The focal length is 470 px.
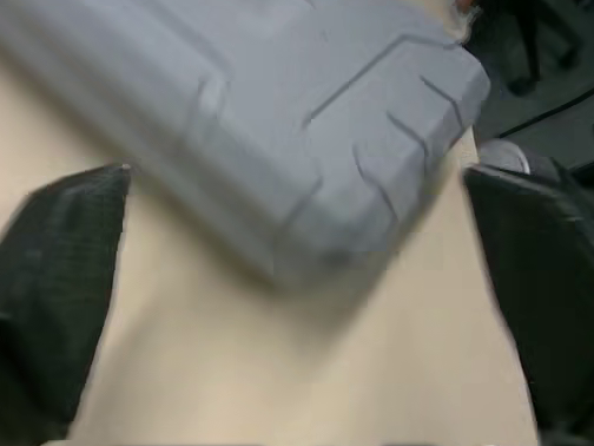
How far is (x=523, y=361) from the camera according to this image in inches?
3.29

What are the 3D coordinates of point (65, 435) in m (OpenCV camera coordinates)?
(-0.035, 0.032, 0.068)

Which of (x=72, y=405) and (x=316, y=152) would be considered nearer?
(x=72, y=405)

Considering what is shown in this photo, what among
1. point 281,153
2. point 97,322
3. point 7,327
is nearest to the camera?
point 7,327

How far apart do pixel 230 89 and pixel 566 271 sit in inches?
3.75

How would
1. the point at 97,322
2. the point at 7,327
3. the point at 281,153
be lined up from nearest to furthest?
the point at 7,327 → the point at 97,322 → the point at 281,153

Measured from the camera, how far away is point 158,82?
0.127m

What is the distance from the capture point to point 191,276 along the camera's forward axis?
132 mm

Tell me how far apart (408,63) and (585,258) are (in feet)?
0.376

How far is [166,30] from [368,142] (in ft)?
0.222

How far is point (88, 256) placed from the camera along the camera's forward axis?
71mm

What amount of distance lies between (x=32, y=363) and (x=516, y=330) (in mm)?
75

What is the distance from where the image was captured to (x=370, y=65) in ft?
0.505

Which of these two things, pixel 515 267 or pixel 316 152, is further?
pixel 316 152

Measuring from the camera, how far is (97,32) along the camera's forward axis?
12.9 centimetres

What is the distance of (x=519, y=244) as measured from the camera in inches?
3.11

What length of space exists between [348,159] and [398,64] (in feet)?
0.167

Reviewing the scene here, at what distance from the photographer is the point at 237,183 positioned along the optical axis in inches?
4.99

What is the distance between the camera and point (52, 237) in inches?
2.42

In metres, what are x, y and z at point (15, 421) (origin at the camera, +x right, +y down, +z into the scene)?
(-0.037, 0.026, 0.059)

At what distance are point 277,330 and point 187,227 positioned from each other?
0.041 m

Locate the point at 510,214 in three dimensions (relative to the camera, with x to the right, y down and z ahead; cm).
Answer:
(3.7, -0.2, 8.2)
